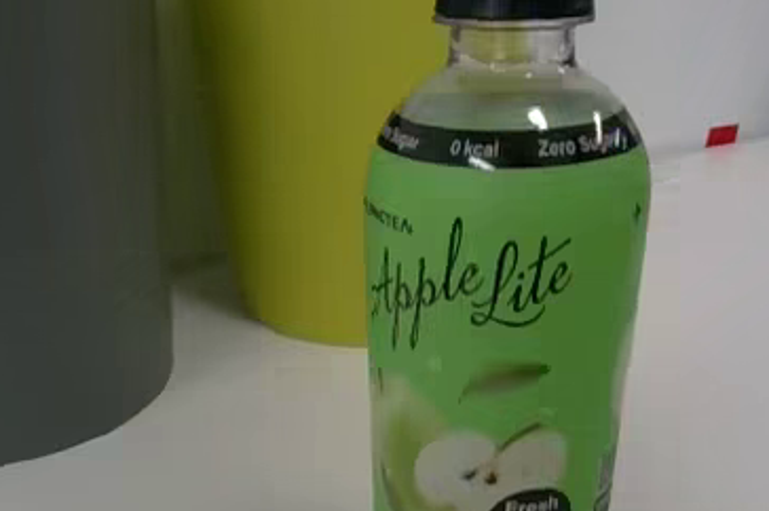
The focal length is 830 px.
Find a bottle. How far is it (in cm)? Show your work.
Location: (503, 326)
Edges: (368, 316), (634, 316)
Apparent size = 634 − 368 = 266 px
Physical size ≈ 5.8 cm
Distance from the camera = focal length × physical size ÷ apparent size = 830 × 5.8 ÷ 266 = 18.1 cm
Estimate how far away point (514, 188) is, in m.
0.156
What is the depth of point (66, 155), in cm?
30.8
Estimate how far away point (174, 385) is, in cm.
41.3
